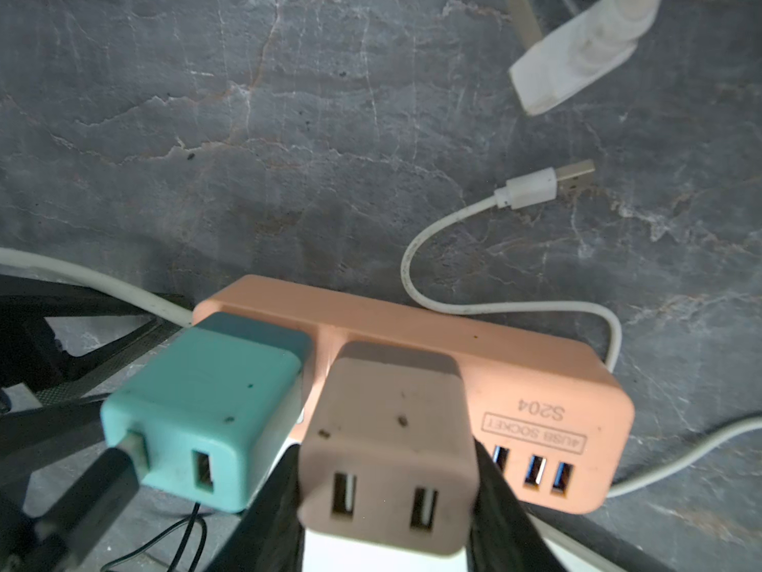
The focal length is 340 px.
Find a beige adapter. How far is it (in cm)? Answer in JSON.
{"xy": [388, 470], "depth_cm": 7.3}
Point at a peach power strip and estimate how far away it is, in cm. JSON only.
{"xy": [552, 411], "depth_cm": 11.0}
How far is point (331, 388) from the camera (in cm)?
9.1
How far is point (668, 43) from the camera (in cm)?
11.7
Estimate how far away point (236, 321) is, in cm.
12.2
